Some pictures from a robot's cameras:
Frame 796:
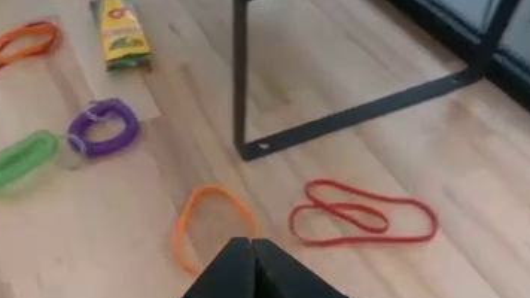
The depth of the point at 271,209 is 0.312 m.
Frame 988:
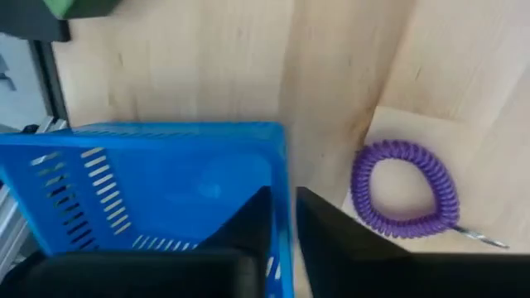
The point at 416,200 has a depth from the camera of 0.134 m.
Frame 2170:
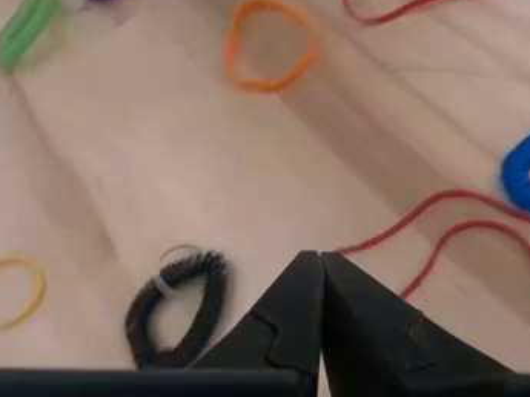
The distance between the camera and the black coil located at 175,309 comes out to 0.221 m.
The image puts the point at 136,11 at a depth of 0.315 m.
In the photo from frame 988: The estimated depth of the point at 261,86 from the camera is 0.138 m.
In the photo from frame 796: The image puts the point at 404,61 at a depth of 0.424 m.
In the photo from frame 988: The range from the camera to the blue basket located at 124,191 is 0.193 m.
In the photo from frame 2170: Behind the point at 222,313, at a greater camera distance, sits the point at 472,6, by 0.036 m.
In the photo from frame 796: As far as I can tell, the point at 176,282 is 0.272 m from the camera.
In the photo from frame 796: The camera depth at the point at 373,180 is 0.333 m.
